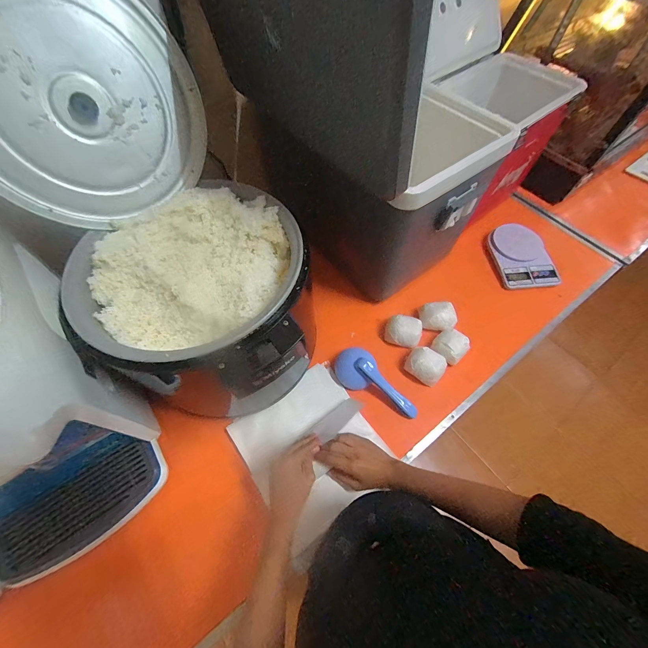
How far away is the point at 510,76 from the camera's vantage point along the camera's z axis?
82.4 cm

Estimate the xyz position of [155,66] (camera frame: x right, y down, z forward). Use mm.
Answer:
(-257, -393, 451)

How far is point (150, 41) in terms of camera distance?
1.440 ft

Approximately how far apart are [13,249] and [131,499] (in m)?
0.452

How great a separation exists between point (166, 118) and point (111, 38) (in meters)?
0.103

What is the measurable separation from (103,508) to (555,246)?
1.360 meters

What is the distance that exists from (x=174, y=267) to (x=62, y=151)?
0.219 meters

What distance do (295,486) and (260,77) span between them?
33.79 inches

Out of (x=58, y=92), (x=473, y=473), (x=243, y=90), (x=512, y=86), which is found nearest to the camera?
(x=58, y=92)

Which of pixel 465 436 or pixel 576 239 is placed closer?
pixel 576 239

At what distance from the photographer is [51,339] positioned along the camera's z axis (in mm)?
379

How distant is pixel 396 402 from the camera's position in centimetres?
64.1

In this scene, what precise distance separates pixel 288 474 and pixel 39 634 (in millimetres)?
571

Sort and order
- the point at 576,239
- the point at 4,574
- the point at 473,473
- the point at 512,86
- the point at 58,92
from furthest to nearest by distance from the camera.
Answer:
the point at 473,473 > the point at 576,239 > the point at 512,86 > the point at 4,574 > the point at 58,92

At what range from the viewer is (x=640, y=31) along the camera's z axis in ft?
2.376

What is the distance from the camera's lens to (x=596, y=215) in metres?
0.959

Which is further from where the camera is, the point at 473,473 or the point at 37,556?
the point at 473,473

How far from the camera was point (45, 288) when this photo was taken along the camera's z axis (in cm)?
46.5

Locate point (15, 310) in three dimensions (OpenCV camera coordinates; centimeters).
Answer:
(-36.0, -1.5, 34.5)

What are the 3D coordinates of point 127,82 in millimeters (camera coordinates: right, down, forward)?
(-292, -359, 440)

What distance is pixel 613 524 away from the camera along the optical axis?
1340mm

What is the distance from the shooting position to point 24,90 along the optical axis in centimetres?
38.4
